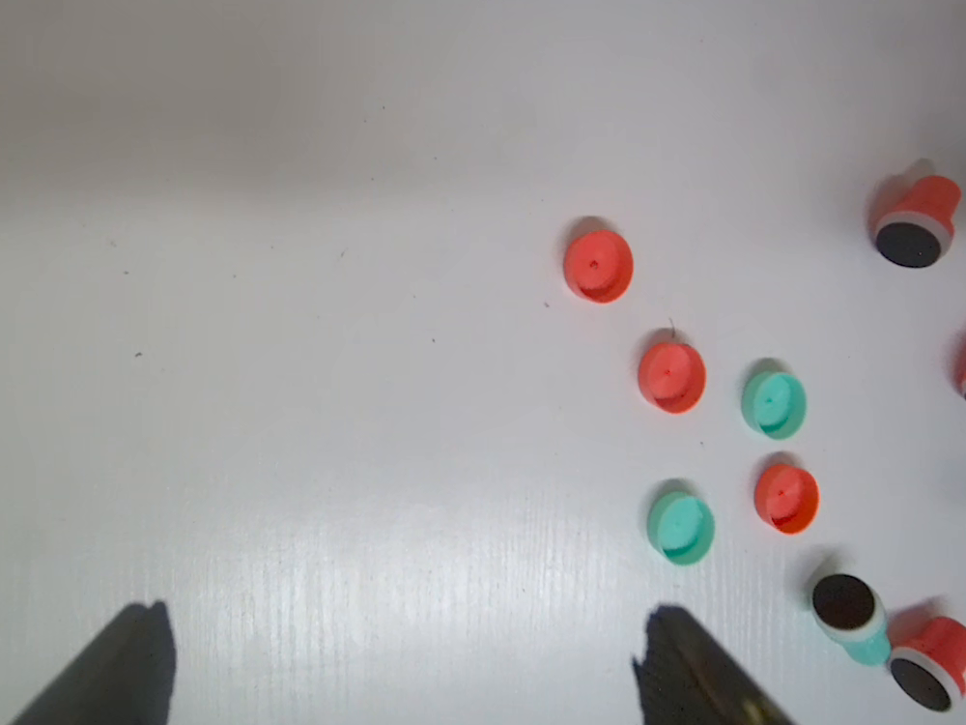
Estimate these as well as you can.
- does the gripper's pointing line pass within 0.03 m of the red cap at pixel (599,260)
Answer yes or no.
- No.
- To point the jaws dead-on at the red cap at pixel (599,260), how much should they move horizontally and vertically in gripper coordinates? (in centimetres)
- Move the gripper 7.5 cm right and 2.2 cm down.
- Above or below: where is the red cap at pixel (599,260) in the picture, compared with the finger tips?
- In the picture, the red cap at pixel (599,260) is above the finger tips.
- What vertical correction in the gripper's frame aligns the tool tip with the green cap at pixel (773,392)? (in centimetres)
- You'd move 7.9 cm down.
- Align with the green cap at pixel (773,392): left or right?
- Right, no doubt.
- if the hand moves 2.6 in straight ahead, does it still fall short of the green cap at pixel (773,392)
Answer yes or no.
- Yes.
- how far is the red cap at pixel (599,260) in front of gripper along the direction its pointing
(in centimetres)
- 16.5 cm.
